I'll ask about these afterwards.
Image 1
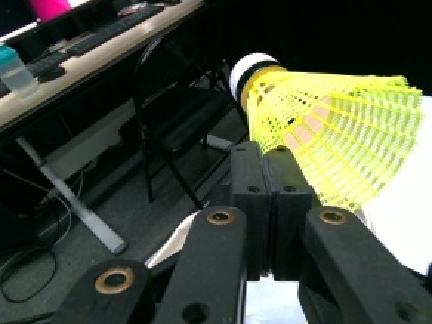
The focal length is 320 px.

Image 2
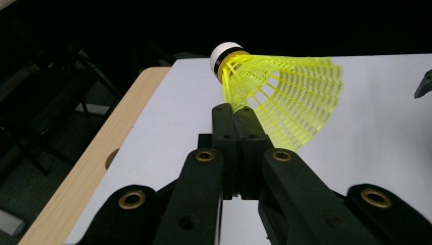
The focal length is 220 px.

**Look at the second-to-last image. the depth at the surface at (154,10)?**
roughly 1.43 m

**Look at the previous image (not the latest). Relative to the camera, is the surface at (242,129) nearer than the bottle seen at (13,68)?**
no

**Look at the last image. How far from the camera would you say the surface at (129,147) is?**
roughly 0.37 m

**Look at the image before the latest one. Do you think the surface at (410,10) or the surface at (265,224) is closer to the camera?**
the surface at (265,224)

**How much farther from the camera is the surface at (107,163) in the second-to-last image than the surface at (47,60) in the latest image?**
0.85 m

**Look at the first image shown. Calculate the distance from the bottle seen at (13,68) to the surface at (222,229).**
roughly 1.22 m

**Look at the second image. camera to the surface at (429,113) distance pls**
roughly 0.29 m

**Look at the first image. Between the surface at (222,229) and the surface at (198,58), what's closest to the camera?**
the surface at (222,229)

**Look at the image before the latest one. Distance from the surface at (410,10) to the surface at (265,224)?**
roughly 1.16 m

